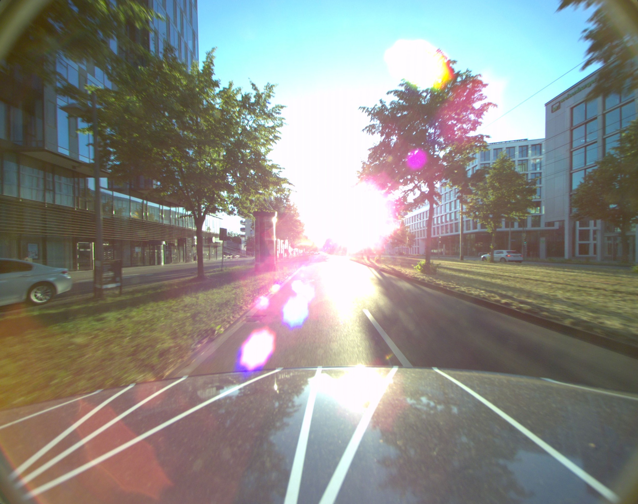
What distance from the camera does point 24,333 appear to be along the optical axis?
446cm

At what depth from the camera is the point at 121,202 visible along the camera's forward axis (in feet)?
73.8

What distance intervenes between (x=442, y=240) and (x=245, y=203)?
29.2 m

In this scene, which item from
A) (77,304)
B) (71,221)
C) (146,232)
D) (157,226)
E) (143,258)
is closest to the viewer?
(77,304)

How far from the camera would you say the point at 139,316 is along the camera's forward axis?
5117 millimetres

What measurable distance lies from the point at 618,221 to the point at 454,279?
83.6 feet

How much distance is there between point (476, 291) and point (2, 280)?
1358 cm

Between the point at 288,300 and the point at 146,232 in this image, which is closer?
the point at 288,300

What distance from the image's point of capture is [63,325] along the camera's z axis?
4975mm

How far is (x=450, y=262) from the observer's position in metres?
24.0

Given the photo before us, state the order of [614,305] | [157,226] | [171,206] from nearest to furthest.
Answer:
[614,305] < [157,226] < [171,206]

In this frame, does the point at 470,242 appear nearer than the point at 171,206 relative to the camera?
No

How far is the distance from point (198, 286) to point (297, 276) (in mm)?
5712

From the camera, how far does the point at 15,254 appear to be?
1449cm

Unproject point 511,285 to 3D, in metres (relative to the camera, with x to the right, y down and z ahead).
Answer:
(7.70, 1.25, 9.01)

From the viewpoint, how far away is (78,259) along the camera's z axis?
17.9m

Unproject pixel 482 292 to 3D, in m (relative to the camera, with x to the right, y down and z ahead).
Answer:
(5.21, 1.22, 7.20)

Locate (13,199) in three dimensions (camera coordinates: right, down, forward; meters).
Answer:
(-19.03, -3.40, 13.88)

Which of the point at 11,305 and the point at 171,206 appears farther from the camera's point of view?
the point at 171,206

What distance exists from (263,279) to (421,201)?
9148 mm

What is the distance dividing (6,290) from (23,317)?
104 centimetres

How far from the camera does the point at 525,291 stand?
779 cm

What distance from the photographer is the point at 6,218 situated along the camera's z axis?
46.3 ft
